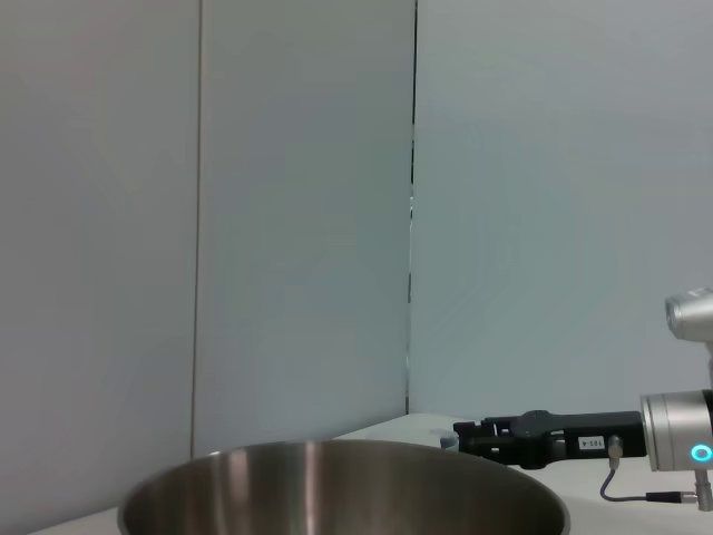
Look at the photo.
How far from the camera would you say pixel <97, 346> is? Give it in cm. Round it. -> about 56 centimetres
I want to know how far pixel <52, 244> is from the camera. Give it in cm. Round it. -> about 53 centimetres
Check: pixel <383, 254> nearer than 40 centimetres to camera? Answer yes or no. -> no
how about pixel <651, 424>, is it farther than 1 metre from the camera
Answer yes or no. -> no
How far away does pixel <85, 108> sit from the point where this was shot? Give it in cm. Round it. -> about 55 centimetres
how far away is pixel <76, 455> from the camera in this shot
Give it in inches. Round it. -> about 22 inches
